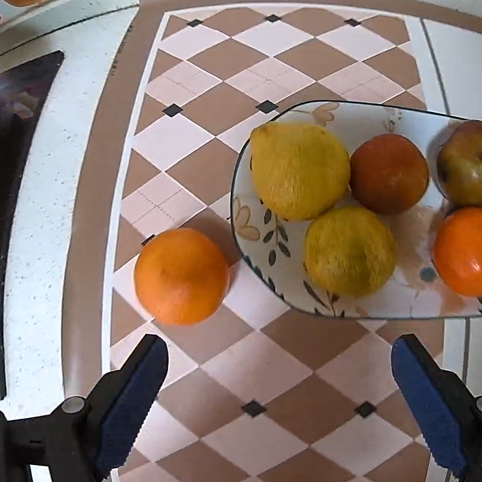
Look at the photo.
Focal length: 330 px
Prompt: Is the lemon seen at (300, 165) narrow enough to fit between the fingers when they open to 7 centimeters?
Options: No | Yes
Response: Yes

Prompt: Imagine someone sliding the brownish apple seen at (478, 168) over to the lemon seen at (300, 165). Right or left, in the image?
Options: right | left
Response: left

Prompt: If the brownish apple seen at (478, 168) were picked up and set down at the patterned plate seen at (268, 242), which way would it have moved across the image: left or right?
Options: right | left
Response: left

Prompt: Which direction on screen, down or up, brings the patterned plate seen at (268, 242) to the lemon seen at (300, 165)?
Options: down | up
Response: up

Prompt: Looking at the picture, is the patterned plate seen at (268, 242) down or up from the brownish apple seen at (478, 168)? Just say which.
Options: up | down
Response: down

